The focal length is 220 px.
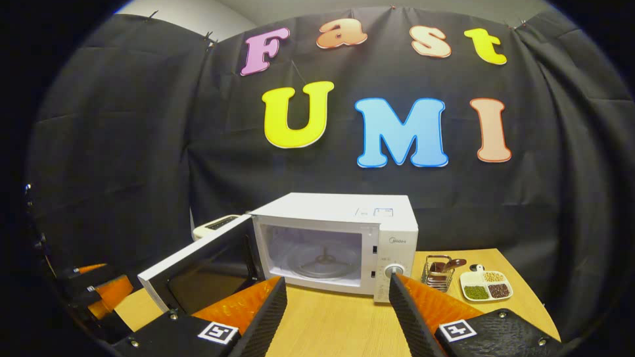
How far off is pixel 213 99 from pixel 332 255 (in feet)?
3.417

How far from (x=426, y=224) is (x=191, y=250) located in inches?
30.70

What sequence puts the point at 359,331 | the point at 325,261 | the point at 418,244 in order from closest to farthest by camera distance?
1. the point at 359,331
2. the point at 325,261
3. the point at 418,244

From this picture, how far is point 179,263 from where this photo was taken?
258 millimetres

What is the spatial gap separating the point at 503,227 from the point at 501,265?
214 mm

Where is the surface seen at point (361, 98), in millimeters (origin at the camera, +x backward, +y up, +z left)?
(-775, 364, -170)

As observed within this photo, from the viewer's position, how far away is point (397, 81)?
72.8 cm

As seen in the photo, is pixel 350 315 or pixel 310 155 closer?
pixel 350 315

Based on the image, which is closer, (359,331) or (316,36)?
(359,331)

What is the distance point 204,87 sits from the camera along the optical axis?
986 millimetres

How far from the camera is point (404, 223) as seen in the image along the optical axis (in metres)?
0.427

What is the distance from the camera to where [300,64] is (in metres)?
0.842

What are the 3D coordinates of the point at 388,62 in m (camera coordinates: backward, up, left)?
(-0.732, 0.565, -0.282)

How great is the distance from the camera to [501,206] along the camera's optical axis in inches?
23.73

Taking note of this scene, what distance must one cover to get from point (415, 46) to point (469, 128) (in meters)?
0.482

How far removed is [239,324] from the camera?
7.8cm

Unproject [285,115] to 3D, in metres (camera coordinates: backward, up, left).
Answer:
(-0.869, 0.310, 0.141)

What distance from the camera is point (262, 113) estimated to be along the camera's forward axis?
35.55 inches

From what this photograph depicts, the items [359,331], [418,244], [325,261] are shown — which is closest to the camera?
[359,331]

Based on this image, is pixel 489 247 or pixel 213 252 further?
pixel 489 247

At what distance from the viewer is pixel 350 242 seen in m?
0.518

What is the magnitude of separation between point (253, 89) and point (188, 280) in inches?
37.23

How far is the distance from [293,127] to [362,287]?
724mm
